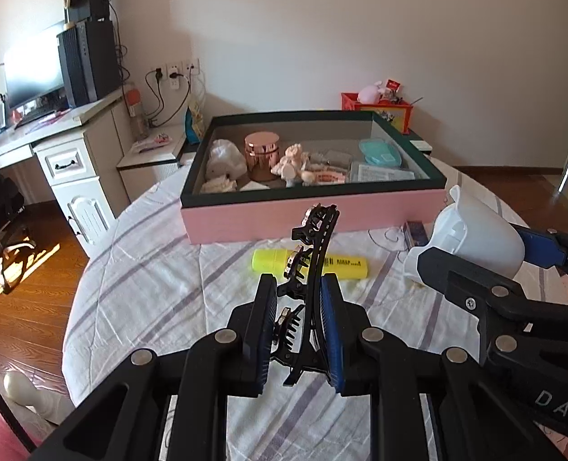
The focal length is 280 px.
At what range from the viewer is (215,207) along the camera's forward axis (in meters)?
0.258

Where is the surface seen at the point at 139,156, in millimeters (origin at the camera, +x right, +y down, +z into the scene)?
(-651, -321, 1100)

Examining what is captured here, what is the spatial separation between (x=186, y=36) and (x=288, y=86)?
59.3 cm

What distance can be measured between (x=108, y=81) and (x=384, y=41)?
1403 mm

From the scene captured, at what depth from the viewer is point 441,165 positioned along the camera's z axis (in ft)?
1.316

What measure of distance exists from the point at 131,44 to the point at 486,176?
2582 mm

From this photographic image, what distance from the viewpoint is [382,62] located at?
1.238 meters

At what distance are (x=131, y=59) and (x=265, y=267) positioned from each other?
1440 mm

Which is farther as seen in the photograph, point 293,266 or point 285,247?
point 285,247

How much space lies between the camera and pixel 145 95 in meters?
1.192

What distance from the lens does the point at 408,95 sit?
4.502 ft

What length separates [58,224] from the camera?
143.1 cm

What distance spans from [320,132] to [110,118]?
1.022m

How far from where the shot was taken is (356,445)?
5.28 inches

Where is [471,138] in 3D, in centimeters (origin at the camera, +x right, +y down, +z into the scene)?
(134.6, -63.8, 158.8)

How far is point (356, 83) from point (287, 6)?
558mm

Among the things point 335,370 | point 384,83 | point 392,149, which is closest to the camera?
point 335,370

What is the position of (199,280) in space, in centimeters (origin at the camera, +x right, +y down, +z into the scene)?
(-7.7, 4.6, 24.6)

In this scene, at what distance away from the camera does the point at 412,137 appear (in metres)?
1.266

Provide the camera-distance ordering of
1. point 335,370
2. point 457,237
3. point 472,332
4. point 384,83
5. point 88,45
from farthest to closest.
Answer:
point 384,83, point 88,45, point 472,332, point 457,237, point 335,370

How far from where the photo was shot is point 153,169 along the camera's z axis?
3.576ft

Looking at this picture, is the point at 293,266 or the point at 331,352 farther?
the point at 293,266

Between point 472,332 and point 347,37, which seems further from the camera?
point 347,37
